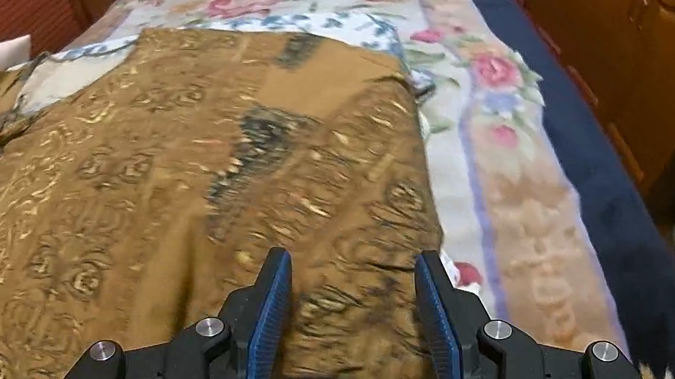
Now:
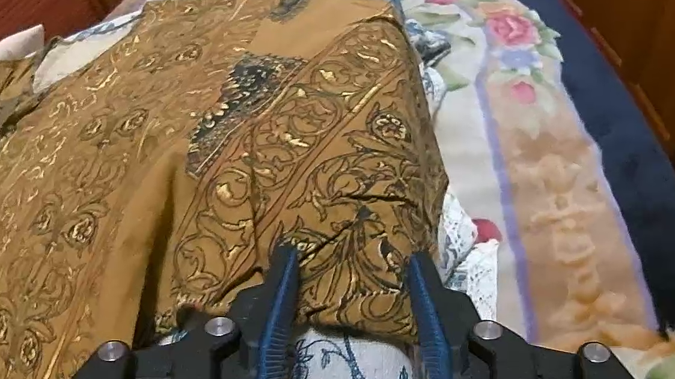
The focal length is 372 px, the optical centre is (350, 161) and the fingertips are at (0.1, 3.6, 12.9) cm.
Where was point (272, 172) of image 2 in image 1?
[292, 233]
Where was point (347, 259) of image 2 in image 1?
[378, 325]
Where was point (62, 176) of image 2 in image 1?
[59, 217]
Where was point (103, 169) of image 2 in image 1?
[106, 216]
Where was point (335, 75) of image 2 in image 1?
[350, 140]
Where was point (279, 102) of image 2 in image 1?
[295, 164]
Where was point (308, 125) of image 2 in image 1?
[326, 192]
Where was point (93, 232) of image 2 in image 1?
[99, 285]
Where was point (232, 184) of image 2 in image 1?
[252, 248]
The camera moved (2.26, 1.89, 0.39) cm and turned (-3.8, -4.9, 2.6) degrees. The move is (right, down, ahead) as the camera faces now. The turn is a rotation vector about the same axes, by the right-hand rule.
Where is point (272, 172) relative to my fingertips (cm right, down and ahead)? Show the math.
Match in image 1: (292, 233)
Lens distortion: small
Without the rotation = (292, 233) rotated by (3.8, 4.9, -2.6) degrees = (327, 209)
Shift in x = 327 - 272 = 55 px
Pixels from centre = 327 - 350 = -23 px
Depth = (focal length × move right - pixels from centre × move ahead) / shift = (372 × 2.26 - (-23) × 0.39) / 55 = (840.72 - (-8.97)) / 55 = 849.69 / 55 = 15.4 cm
Right of the camera = (x - centre x) × depth / focal length = (272 - 350) × 15.4 / 372 = -3.2 cm
Down from the camera = (y - centre y) × depth / focal length = (172 - 161) × 15.4 / 372 = 0.5 cm
From the fingertips = (right, down, depth) - fingertips = (-3.2, 0.5, 15.4) - (0.1, 3.6, 12.9) = (-3.3, -3.1, 2.5) cm
If I closed now, would that point be between the fingertips? no
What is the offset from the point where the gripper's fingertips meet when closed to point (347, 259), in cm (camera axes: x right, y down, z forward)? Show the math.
Match in image 1: (378, 325)
Lens distortion: small
Without the rotation = (378, 325) rotated by (3.8, 4.9, -2.6) degrees = (416, 296)
Shift in x = 416 - 347 = 69 px
Pixels from centre = 416 - 350 = 66 px
Depth = (focal length × move right - pixels from centre × move ahead) / shift = (372 × 2.26 - 66 × 0.39) / 69 = (840.72 - 25.74) / 69 = 814.98 / 69 = 11.8 cm
Right of the camera = (x - centre x) × depth / focal length = (347 - 350) × 11.8 / 372 = -0.1 cm
Down from the camera = (y - centre y) × depth / focal length = (259 - 161) × 11.8 / 372 = 3.1 cm
From the fingertips = (right, down, depth) - fingertips = (-0.1, 3.1, 11.8) - (0.1, 3.6, 12.9) = (-0.2, -0.5, -1.1) cm
If I closed now, would that point be between the fingertips? yes
